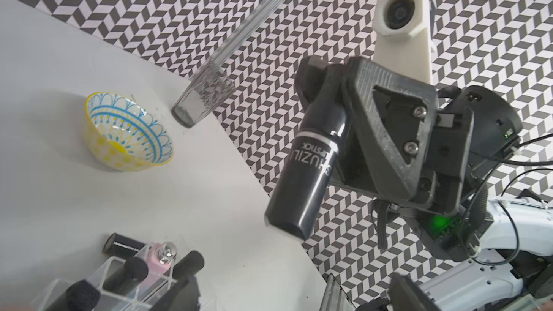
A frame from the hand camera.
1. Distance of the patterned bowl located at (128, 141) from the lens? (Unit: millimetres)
387 millimetres
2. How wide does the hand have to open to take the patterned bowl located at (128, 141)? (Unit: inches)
4.5 inches
